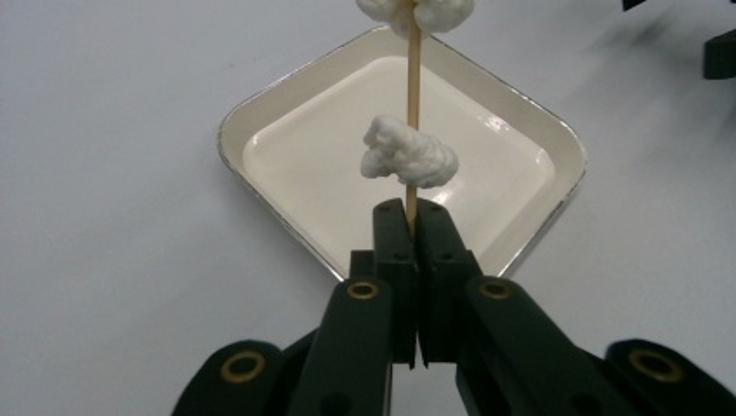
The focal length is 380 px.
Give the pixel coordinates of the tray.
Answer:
(261, 104)

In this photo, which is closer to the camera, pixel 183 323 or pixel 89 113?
pixel 183 323

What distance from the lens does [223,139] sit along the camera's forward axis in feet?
0.600

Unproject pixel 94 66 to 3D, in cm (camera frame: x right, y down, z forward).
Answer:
(-16.4, -8.5, 22.4)

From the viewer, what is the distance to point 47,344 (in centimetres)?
14.8

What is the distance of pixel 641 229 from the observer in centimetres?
19.7

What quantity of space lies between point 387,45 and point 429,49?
0.027 m

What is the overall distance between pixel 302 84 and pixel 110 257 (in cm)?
12.9

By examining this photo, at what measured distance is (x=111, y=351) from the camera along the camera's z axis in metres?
0.148

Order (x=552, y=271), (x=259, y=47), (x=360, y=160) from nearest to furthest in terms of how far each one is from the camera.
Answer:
(x=552, y=271), (x=360, y=160), (x=259, y=47)

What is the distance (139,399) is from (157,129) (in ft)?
0.444

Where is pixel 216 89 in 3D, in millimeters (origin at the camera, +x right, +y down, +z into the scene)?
(-90, -71, 223)

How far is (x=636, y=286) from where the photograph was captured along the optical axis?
0.591 ft

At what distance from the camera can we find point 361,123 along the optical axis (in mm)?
215

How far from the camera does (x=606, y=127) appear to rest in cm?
23.3

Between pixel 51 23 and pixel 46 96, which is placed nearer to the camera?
pixel 46 96

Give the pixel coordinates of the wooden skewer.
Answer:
(414,85)

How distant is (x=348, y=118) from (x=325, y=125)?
0.014 m

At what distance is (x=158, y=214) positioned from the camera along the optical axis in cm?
18.0
